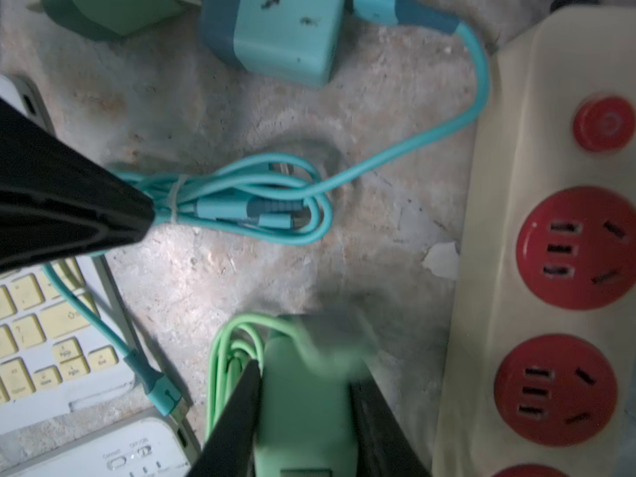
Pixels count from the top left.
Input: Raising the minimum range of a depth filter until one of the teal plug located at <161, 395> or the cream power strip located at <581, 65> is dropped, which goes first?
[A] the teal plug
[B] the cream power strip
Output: [B]
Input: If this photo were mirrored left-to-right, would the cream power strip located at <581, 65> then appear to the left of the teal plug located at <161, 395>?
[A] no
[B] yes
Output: [B]
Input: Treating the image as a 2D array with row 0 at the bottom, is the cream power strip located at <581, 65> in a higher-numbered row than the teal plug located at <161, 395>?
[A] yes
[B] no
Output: [A]
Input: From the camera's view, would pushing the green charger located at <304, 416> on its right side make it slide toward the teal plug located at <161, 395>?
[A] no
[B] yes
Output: [B]
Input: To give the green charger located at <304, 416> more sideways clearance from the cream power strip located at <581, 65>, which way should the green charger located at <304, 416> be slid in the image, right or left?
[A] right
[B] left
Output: [B]
